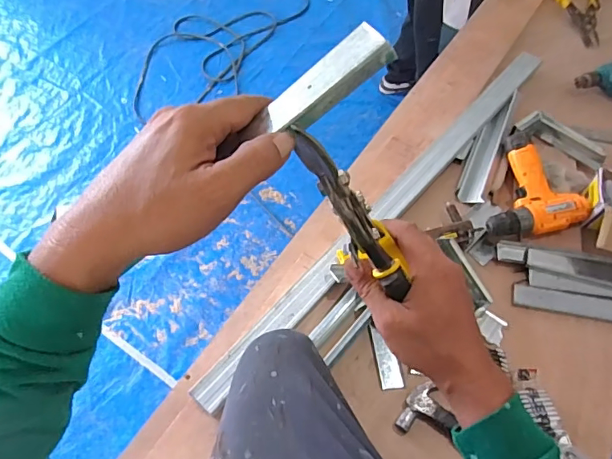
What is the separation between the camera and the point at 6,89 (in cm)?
206.9

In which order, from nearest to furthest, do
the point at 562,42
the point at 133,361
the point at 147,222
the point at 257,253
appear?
the point at 147,222, the point at 562,42, the point at 133,361, the point at 257,253

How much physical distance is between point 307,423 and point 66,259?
0.382 meters

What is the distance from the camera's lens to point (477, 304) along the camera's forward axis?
800 mm

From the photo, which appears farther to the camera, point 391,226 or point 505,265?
point 505,265

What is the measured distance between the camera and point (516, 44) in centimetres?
112.2

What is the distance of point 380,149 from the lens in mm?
990

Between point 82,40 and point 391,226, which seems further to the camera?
point 82,40

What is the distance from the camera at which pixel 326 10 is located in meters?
2.293

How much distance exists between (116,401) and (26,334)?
1349 millimetres

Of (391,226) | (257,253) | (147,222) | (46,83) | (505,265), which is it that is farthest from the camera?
(46,83)

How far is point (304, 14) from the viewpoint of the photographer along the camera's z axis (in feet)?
7.646

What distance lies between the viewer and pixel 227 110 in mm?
293

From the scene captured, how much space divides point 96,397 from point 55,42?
166.8 cm

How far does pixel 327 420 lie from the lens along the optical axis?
0.546m

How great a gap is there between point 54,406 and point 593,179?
0.936 m

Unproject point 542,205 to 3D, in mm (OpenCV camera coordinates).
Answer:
(427, -44, 863)

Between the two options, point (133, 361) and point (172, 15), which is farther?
point (172, 15)

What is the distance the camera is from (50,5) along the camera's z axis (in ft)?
7.706

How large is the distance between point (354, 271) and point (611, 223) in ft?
2.059

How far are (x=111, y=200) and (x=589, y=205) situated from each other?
860 mm

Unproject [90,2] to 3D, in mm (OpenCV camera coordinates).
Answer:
(-1060, -1113, 2353)

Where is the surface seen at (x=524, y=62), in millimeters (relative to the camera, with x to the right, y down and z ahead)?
(490, -376, 1075)
